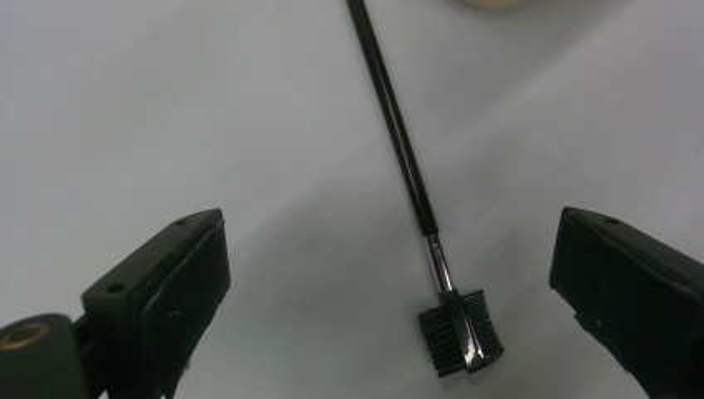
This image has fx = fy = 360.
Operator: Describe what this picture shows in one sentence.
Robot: A thin black brush with a silver band and a comb-like head lies on a plain whitish-grey surface between two dark gripper fingers.
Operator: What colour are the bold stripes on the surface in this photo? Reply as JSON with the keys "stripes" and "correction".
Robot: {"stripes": null, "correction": "The surface has no bold stripes; it is plain and whitish grey."}
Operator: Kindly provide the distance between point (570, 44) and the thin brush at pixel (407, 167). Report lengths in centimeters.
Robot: 7.2
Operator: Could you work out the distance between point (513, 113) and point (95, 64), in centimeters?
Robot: 15.3
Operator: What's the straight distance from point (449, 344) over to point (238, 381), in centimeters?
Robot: 7.7
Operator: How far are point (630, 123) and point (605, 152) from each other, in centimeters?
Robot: 1.3
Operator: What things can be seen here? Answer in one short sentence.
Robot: A black brush with a comb-like head, two dark gripper fingers, a pale surface and part of a tan object at the top edge.
